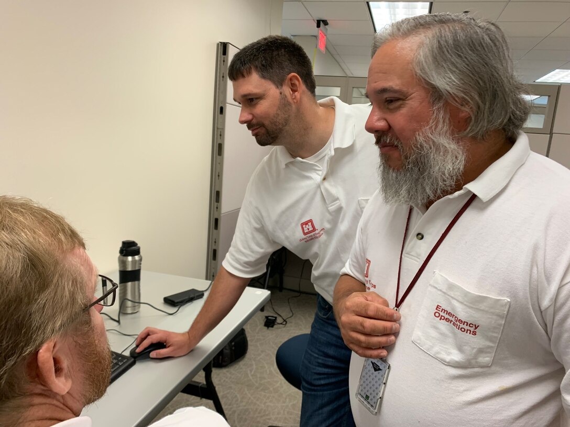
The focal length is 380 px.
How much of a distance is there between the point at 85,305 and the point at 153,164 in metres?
1.59

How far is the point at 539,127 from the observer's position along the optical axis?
3.26m

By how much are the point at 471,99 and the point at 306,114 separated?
725 mm

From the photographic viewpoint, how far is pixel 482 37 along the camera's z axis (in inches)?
30.9

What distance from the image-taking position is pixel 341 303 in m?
1.00

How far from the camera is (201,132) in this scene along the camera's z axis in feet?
8.39

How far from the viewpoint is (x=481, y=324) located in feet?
2.41

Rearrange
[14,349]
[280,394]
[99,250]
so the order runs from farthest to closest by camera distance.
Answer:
[280,394]
[99,250]
[14,349]

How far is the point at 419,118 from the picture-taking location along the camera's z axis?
0.85 meters

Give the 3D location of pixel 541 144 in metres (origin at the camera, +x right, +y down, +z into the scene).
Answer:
(2.23, -0.60, 3.27)

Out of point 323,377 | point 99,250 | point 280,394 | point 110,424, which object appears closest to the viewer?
point 110,424

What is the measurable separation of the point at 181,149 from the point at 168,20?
0.72 m

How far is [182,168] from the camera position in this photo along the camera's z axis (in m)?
2.38

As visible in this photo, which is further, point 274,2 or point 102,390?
point 274,2

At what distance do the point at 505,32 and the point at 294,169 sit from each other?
78cm

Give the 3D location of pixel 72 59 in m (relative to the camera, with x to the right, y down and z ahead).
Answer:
(-0.84, -0.61, 1.49)

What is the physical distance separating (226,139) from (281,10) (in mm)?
1900

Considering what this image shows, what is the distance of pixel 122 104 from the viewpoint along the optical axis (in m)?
1.80

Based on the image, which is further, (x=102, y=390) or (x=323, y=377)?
(x=323, y=377)

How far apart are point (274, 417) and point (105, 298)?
181 cm

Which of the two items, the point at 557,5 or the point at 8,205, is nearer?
the point at 8,205

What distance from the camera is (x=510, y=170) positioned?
2.52 feet

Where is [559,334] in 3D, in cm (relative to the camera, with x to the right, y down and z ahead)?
(48, 21, 66)
